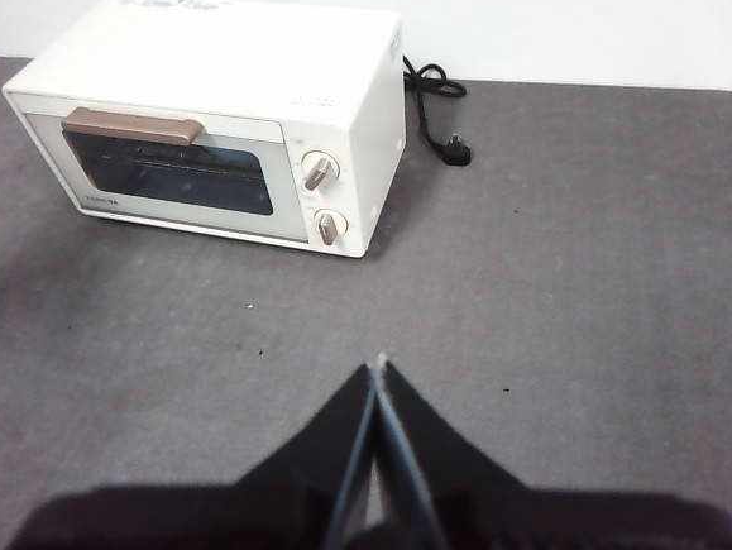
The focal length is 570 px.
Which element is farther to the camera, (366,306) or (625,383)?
(366,306)

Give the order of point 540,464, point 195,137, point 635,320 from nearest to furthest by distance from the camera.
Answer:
point 540,464
point 195,137
point 635,320

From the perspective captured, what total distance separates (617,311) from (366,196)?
287 millimetres

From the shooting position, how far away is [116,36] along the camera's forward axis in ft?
1.998

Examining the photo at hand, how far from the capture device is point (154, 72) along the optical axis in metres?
0.557

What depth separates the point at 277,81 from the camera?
20.99 inches

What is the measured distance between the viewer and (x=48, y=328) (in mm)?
628

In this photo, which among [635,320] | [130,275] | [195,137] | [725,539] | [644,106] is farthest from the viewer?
[644,106]

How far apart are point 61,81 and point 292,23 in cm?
23.5

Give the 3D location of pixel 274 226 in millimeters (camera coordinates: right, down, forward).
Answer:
(-100, -53, 627)

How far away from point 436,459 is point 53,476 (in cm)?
54.5

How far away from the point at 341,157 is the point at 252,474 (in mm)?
454

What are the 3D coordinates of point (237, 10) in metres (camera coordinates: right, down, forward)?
(-0.141, -0.290, 0.627)

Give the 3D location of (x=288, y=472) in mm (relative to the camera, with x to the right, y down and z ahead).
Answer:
(-11, 28, 83)

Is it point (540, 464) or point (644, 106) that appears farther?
point (644, 106)

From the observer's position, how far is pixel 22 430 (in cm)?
55.2

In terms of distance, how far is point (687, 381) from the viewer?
1.749 feet

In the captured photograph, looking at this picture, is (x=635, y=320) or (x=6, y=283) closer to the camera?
(x=635, y=320)

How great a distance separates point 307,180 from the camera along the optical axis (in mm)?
531

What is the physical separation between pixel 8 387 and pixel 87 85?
0.310m

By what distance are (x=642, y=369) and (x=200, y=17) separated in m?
0.586

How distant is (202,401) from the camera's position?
1.835 ft

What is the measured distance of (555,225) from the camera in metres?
0.669
